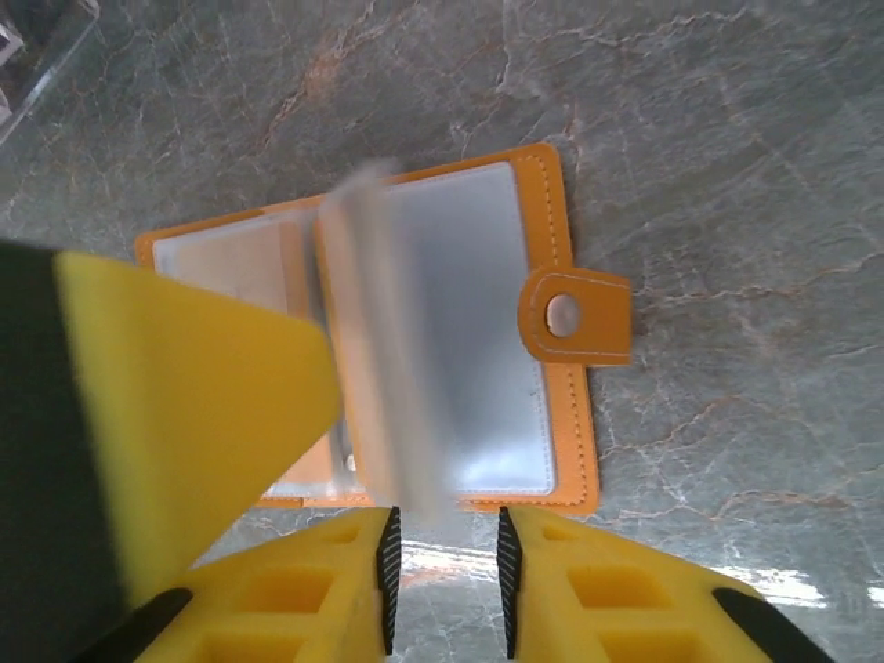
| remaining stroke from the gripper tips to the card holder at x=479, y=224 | 8cm |
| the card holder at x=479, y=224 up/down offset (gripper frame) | Up: 3cm |
